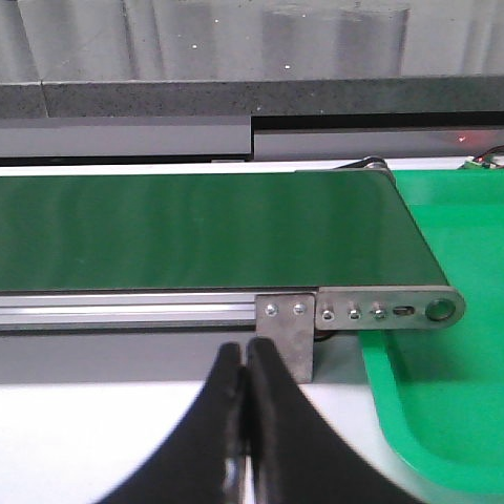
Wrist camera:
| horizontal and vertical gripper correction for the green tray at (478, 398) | 0.133 m to the right / 0.123 m down |
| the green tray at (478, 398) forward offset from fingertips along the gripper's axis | 0.156 m |
